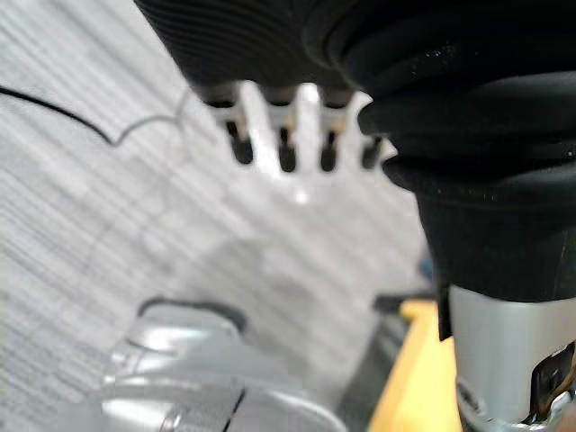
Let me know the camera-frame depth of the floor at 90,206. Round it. 48 cm
